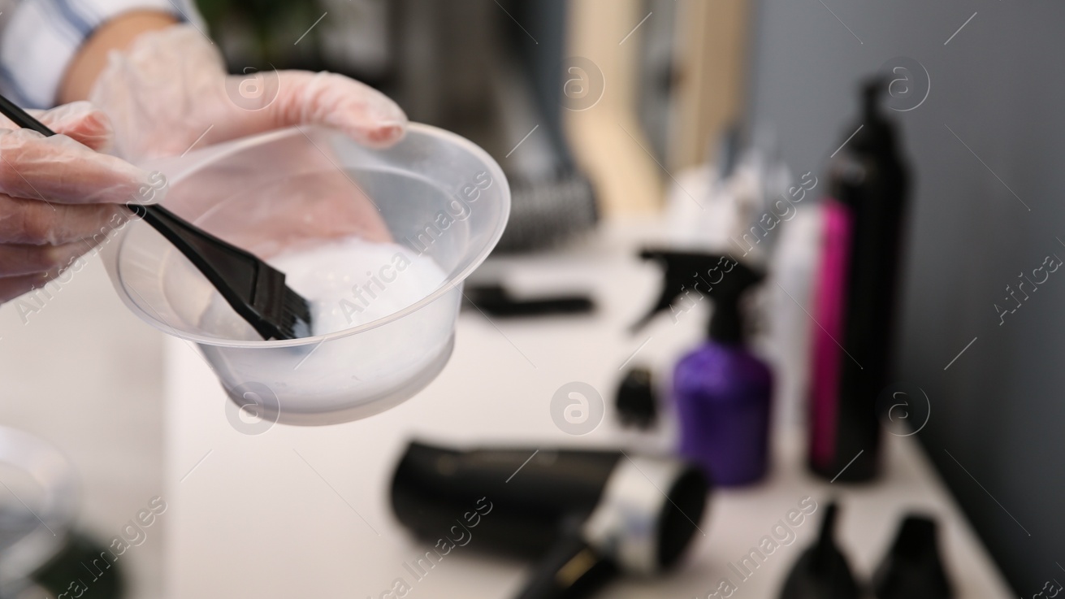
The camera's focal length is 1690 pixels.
What's the spatial distance between the spray bottle seen at [718, 370] and the blurred salon tool seen at [192, 241]? -> 364 mm
What is the true length of the black bottle seen at [855, 297], not its size in pixels? -> 208 mm
What is the real-world size of the spray bottle seen at [718, 370] at its longest? -> 124 mm
Guess how far the spray bottle seen at [718, 370] is from the lens. -> 894 mm
Find the depth of the black bottle seen at [855, 297]. -> 871 mm
I need to know which is nearer the camera, the blurred salon tool seen at [192, 241] or the black nozzle attachment seen at [821, 591]. -> the blurred salon tool
